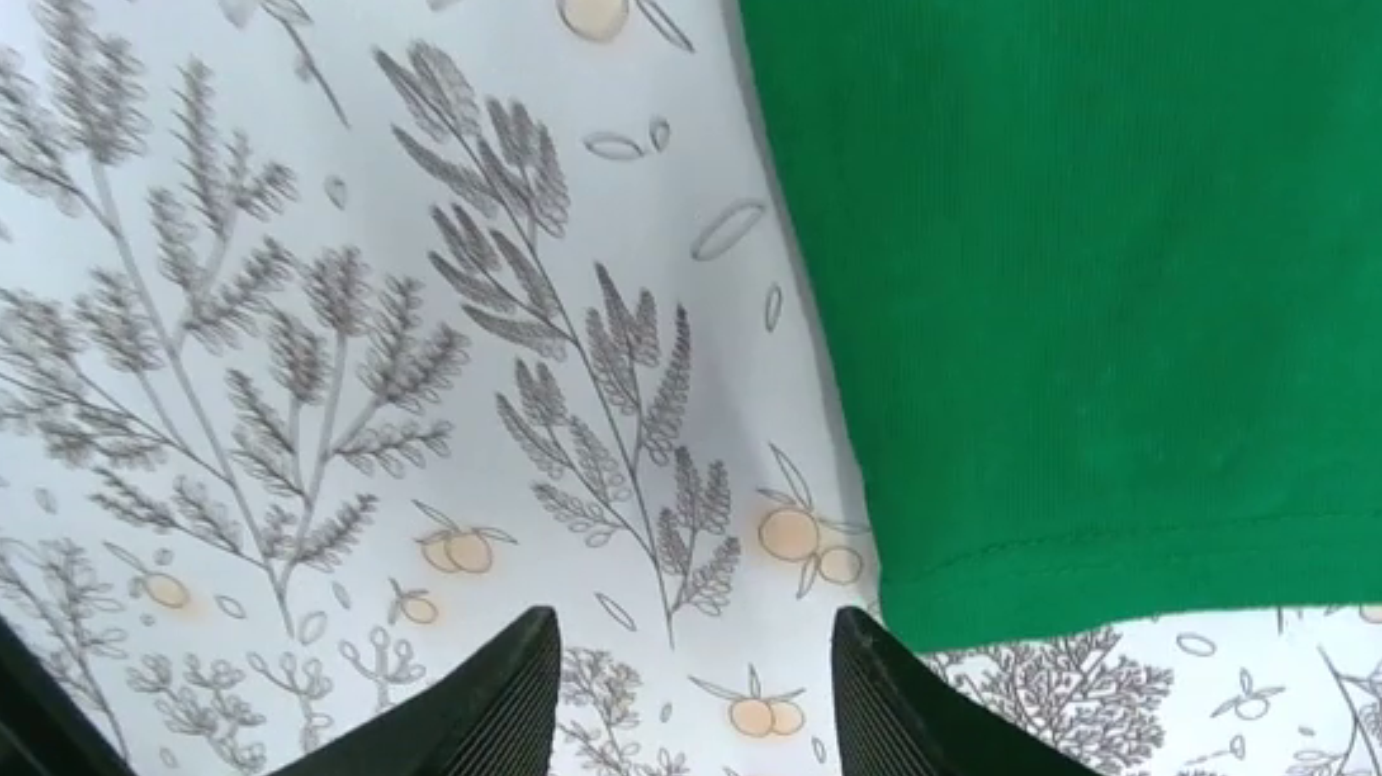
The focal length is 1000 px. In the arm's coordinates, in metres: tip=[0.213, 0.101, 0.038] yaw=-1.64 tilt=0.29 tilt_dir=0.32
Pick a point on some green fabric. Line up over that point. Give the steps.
Green fabric: pixel (1142, 148)
Spot straight below the gripper: (712, 507)
Error right in the image ≈ 0.057 m
Error up in the image ≈ 0.064 m
Image right, in the arm's axes = (cos(yaw), sin(yaw)) = (cos(-1.64), sin(-1.64)) = (-0.069, -0.998)
Image up, in the arm's axes = (-sin(yaw), cos(yaw)) = (0.998, -0.069)
Move = error right × image right + error up × image up = 0.057 × (-0.069, -0.998) + 0.064 × (0.998, -0.069) = (0.060, -0.061) m
Goal = tip + move = (0.213, 0.101) + (0.060, -0.061) = (0.273, 0.040) m
Distance to move = √(0.060² + (-0.061)²) = 0.086 m
Lined up before moving (within 0.02 m)? 0.086 ≥ 0.02, so no
